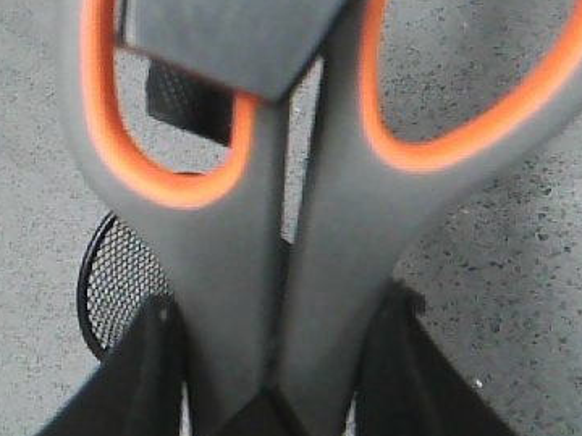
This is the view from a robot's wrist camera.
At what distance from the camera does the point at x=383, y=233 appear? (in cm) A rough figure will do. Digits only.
12
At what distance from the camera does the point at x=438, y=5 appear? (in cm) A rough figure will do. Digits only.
44
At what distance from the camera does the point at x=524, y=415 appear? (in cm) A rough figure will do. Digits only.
35
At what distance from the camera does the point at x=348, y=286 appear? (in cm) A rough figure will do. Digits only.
12
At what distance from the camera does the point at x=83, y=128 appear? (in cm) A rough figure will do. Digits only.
11
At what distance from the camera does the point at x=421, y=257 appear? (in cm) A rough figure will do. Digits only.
40
